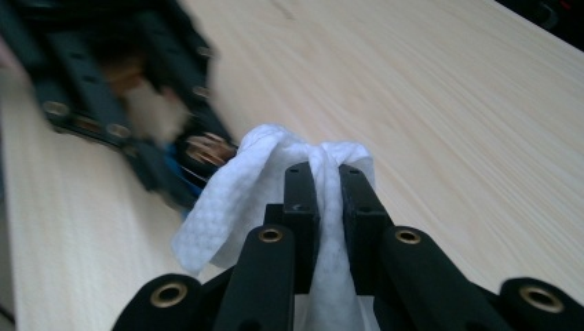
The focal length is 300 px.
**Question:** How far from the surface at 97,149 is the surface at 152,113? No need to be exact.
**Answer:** 0.04 meters

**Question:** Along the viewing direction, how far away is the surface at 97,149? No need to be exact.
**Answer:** 0.20 meters

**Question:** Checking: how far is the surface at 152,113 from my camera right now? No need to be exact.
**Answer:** 0.22 meters

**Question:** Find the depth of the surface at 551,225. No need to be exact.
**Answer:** 0.21 meters

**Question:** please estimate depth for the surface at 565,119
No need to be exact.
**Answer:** 0.29 meters

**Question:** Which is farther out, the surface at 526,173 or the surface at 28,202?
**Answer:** the surface at 526,173

